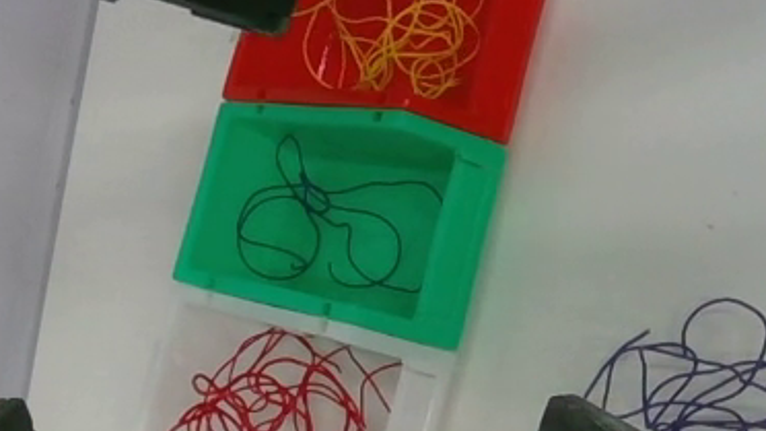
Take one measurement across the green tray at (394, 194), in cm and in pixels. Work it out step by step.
Physical size ≈ 18.2 cm
Edge pixels: (203, 174), (482, 246)
Size in pixels = √((482 − 203)² + (246 − 174)²) = 288 px
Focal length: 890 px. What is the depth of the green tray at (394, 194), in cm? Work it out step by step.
Depth = focal length × physical size / size in pixels = 890 × 18.2 / 288 = 56.2 cm
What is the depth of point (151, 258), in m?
0.696
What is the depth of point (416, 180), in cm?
55.8
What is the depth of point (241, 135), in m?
0.572
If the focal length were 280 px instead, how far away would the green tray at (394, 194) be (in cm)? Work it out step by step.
Depth = focal length × physical size / size in pixels = 280 × 18.2 / 288 = 17.7 cm
